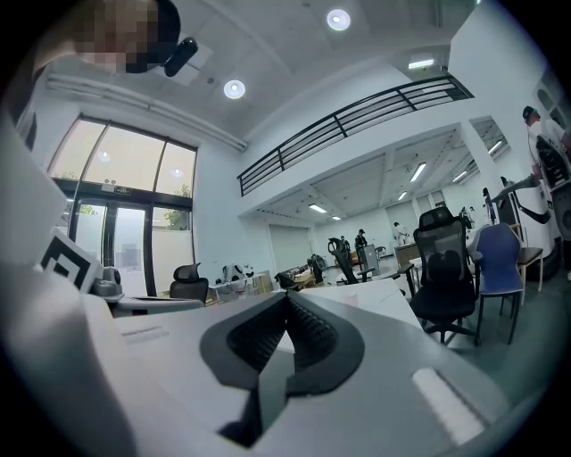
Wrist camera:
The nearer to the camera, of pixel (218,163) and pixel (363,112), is pixel (363,112).
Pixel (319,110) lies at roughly 2.50 m from the camera.
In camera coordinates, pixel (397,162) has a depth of 2.46 m.
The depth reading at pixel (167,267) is 2.18 m.
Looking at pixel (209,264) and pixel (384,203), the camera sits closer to pixel (209,264).
